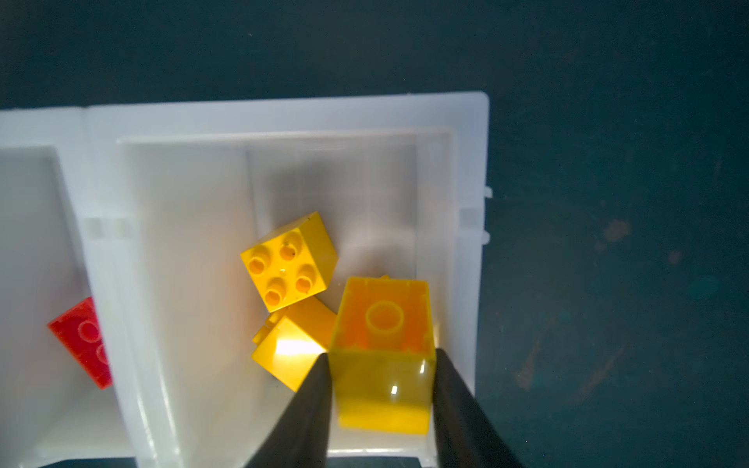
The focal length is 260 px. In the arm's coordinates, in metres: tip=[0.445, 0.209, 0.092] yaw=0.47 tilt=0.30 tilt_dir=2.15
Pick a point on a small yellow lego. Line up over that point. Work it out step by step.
Small yellow lego: pixel (383, 356)
Going straight down, the gripper lands at: (371, 369)
Gap right in the image ≈ 0.005 m
Gap up in the image ≈ 0.013 m
Image right, in the arm's axes = (cos(yaw), sin(yaw)) = (cos(0.47), sin(0.47)) = (0.892, 0.453)
Image up, in the arm's axes = (-sin(yaw), cos(yaw)) = (-0.453, 0.892)
Move = gap right · image right + gap up · image up = 0.005 · (0.892, 0.453) + 0.013 · (-0.453, 0.892) = (-0.001, 0.014) m
Goal = tip + move = (0.445, 0.209) + (-0.001, 0.014) = (0.444, 0.223) m
Distance to move = √((-0.001)² + 0.014²) = 0.014 m
Lined up before moving (within 0.02 m)? 0.014 < 0.02, so yes
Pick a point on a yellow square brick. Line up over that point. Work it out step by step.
Yellow square brick: pixel (292, 338)
Going straight down, the gripper lands at: (371, 369)
Gap right in the image ≈ -0.042 m
Gap up in the image ≈ -0.014 m (as if seen from straight overhead; perspective puts the point's pixel above the landing spot)
Image right, in the arm's axes = (cos(yaw), sin(yaw)) = (cos(0.47), sin(0.47)) = (0.892, 0.453)
Image up, in the arm's axes = (-sin(yaw), cos(yaw)) = (-0.453, 0.892)
Move = gap right · image right + gap up · image up = -0.042 · (0.892, 0.453) + (-0.014) · (-0.453, 0.892) = (-0.031, -0.032) m
Goal = tip + move = (0.445, 0.209) + (-0.031, -0.032) = (0.414, 0.177) m
Distance to move = √((-0.031)² + (-0.032)²) = 0.045 m
Lined up before moving (within 0.02 m)? 0.045 ≥ 0.02, so no
